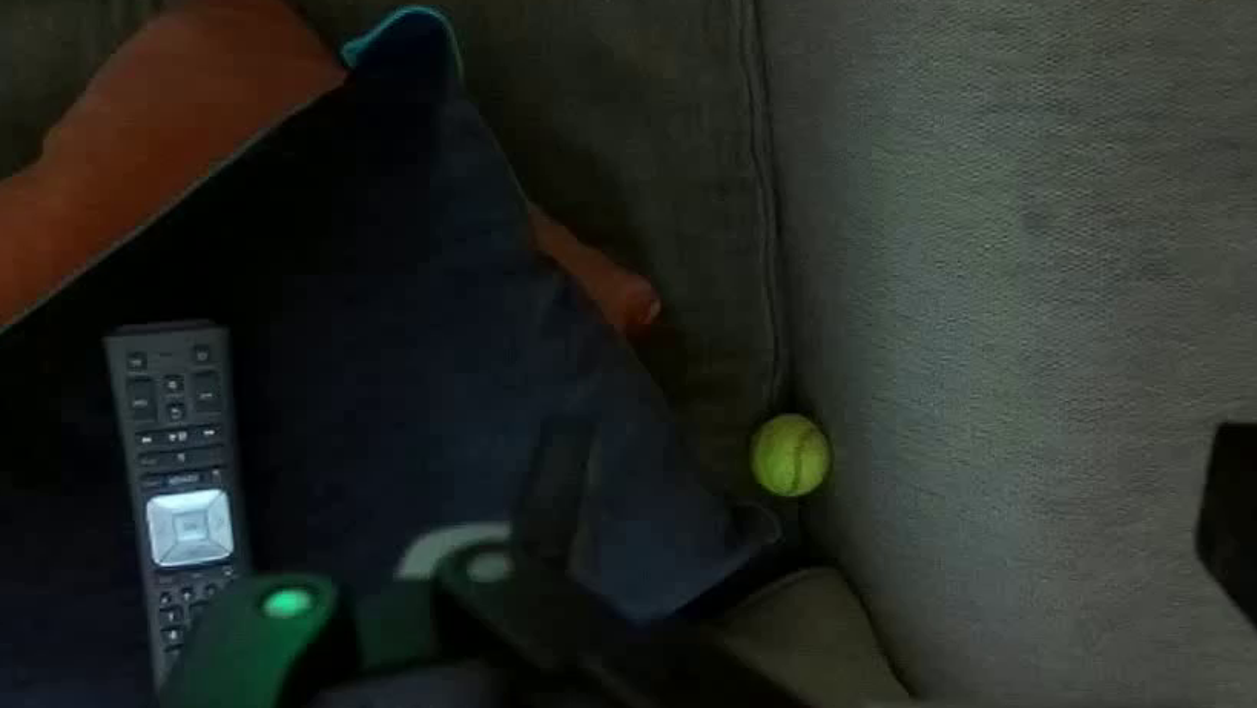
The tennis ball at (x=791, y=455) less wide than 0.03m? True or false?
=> false
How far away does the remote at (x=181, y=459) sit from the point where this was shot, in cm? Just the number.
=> 50.1
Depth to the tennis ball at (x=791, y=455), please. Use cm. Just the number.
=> 85.3
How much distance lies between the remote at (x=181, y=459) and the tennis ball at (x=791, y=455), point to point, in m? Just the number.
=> 0.467
